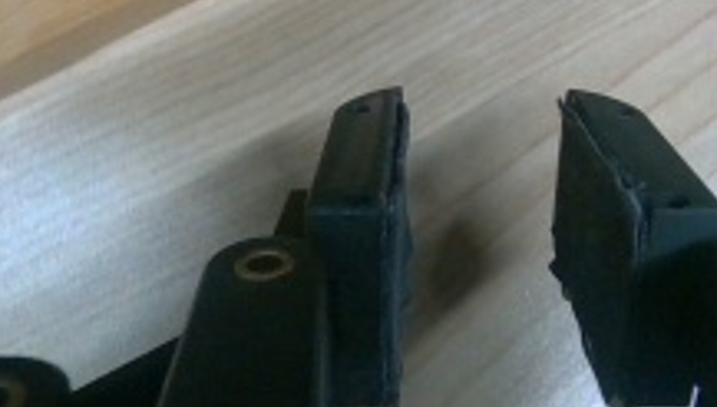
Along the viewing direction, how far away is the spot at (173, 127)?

12.9 cm.

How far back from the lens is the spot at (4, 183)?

12.8 cm.

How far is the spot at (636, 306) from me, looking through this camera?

7.4 cm.

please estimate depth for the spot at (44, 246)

12.5 cm.

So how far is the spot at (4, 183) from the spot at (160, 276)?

3.2 cm.

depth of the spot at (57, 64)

12.9 cm.

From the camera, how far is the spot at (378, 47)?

13.1 cm.

